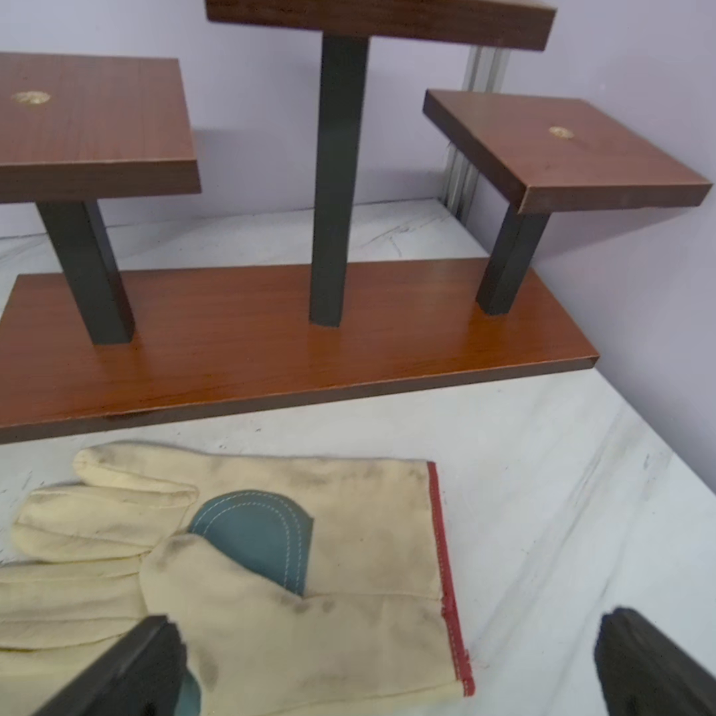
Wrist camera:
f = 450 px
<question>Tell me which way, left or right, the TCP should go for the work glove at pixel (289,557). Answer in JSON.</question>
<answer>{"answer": "left"}</answer>
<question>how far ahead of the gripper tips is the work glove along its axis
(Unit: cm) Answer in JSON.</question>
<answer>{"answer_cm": 11.9}</answer>
